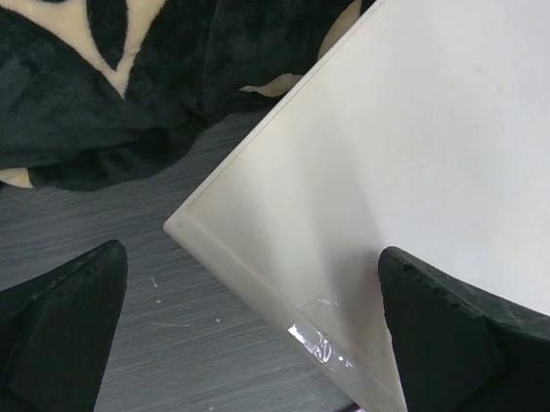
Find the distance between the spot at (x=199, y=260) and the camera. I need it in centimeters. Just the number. 15.2
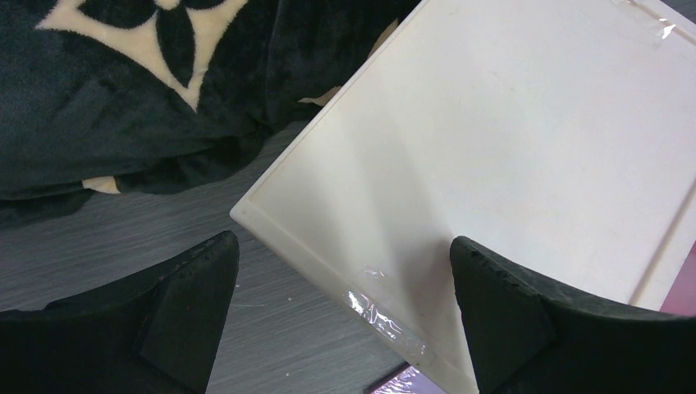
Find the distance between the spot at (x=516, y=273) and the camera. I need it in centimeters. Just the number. 9.8
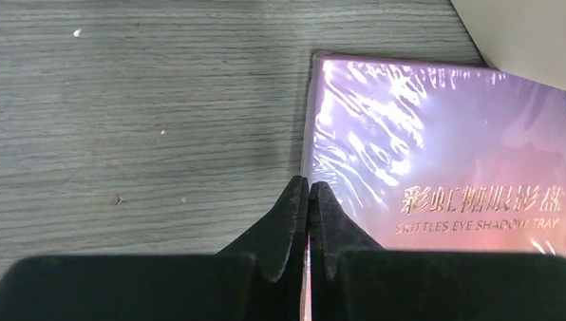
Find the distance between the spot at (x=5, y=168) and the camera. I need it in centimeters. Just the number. 16.0
